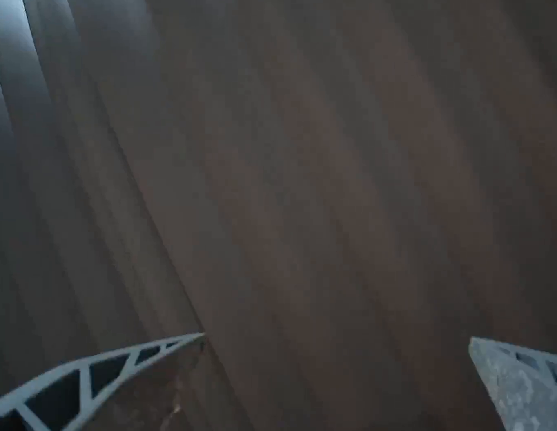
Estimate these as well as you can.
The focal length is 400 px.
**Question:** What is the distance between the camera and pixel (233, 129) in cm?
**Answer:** 102.2 centimetres.

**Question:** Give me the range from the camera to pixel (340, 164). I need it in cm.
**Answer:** 92.8 centimetres.

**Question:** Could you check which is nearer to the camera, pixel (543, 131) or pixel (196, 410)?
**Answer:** Pixel (543, 131).

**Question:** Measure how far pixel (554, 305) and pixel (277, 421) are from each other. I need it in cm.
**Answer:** 74.8 centimetres.

